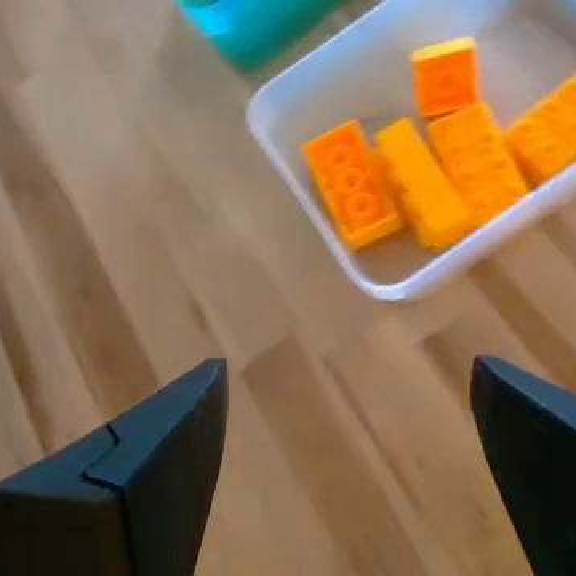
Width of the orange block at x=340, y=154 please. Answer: To fit around the orange block at x=340, y=154, the fingers should spread 3.4 centimeters.
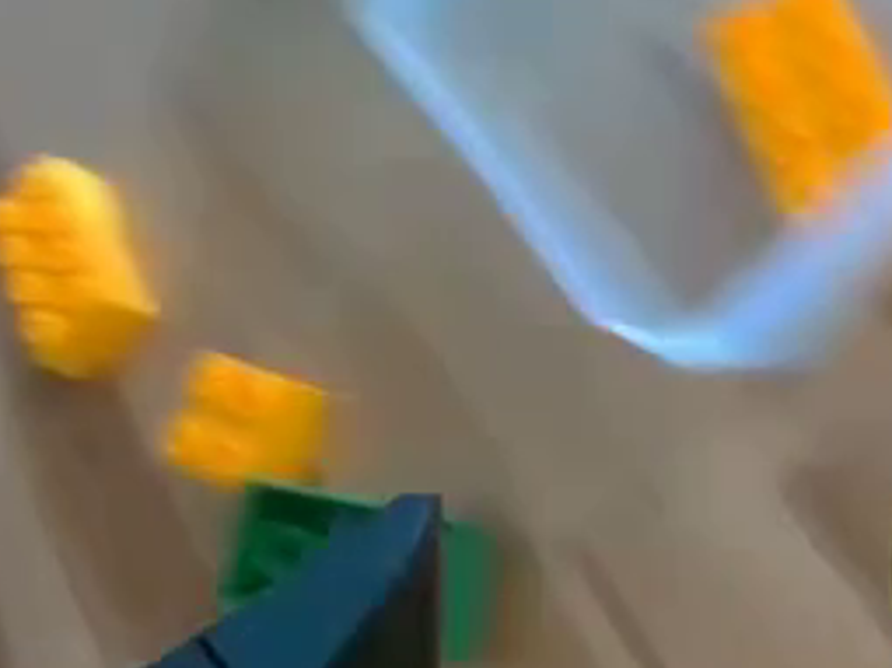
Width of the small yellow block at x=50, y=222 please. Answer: To fit around the small yellow block at x=50, y=222, the fingers should spread 3.6 centimeters.
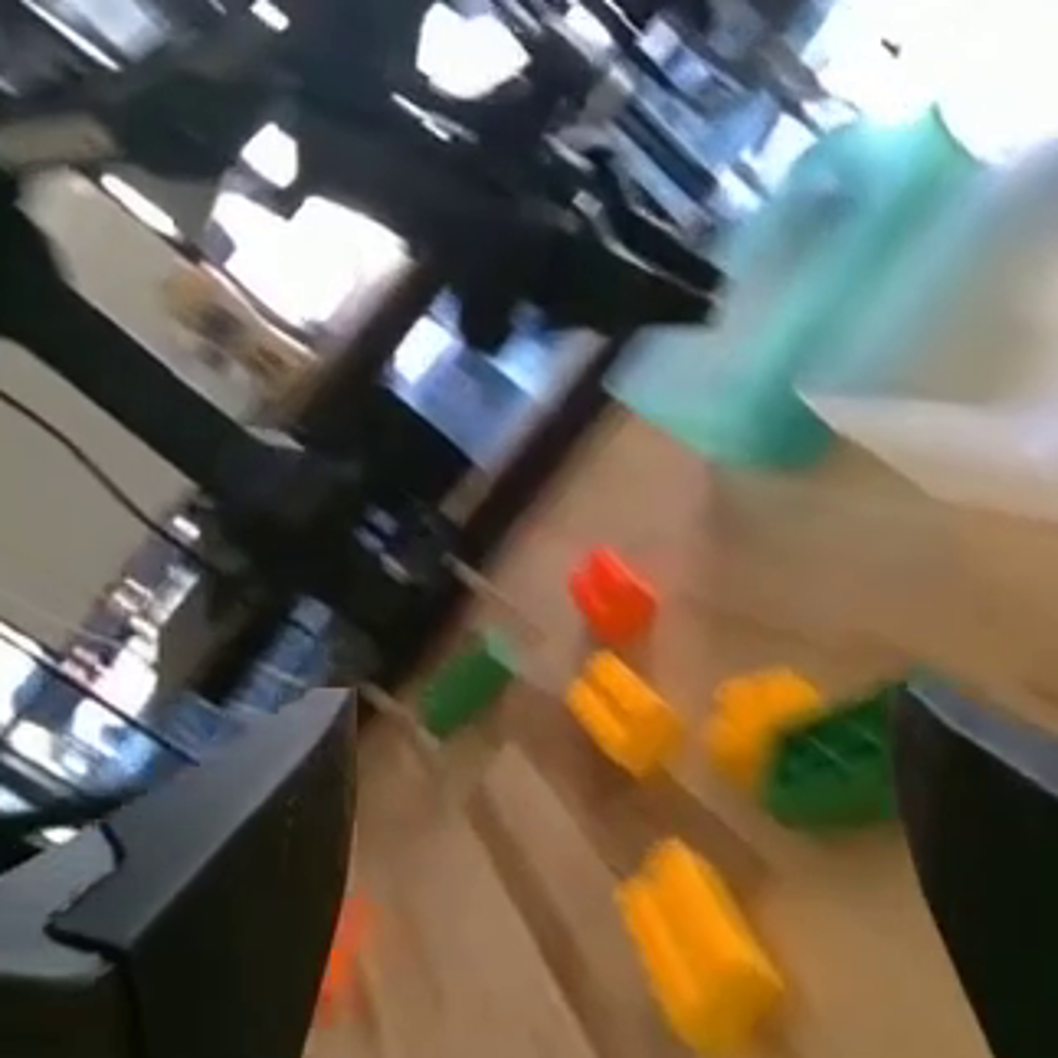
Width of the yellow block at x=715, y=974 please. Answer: To fit around the yellow block at x=715, y=974, the fingers should spread 3.5 centimeters.
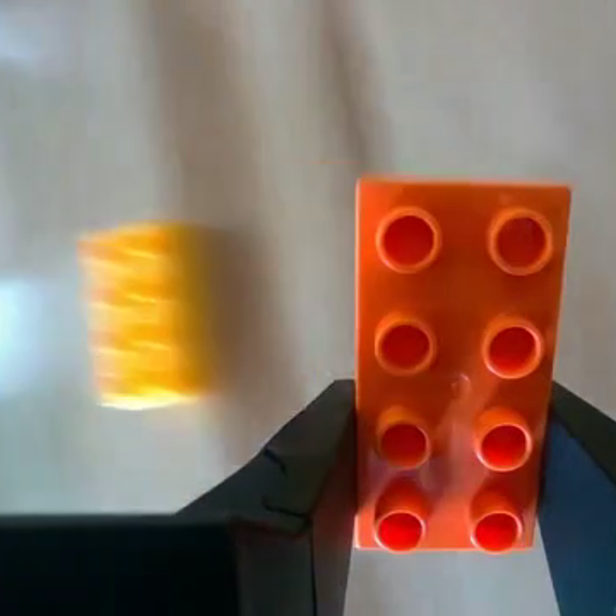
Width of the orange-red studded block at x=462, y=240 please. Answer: To fit around the orange-red studded block at x=462, y=240, the fingers should spread 3.0 centimeters.
